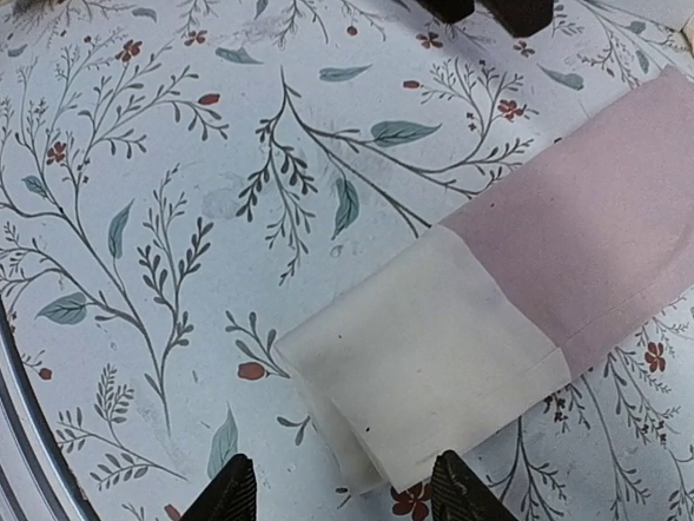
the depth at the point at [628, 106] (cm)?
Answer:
16.8 cm
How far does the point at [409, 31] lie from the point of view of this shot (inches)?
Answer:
7.6 in
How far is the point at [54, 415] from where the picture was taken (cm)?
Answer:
14.0 cm
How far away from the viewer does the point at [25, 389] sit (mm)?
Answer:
143 mm
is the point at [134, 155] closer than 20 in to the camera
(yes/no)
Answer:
yes
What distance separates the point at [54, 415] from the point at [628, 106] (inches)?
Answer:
12.7 in
